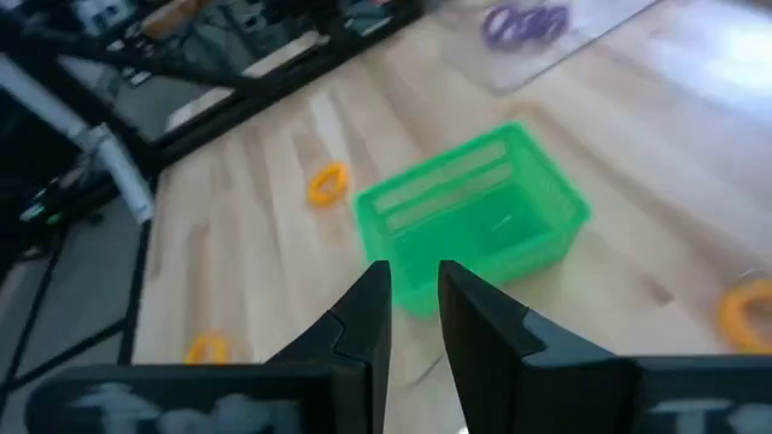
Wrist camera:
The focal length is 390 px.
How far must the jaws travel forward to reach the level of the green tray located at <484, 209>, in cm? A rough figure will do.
approximately 23 cm
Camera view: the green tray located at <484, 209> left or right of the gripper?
right
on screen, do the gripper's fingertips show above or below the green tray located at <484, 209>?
below
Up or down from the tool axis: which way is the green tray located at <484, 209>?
down
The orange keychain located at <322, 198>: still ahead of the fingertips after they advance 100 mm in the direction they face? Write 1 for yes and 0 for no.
1
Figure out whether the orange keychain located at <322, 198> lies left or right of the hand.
left
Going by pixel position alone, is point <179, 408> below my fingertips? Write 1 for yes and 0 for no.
1
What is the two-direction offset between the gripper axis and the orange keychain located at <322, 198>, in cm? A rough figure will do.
left 8 cm / down 8 cm
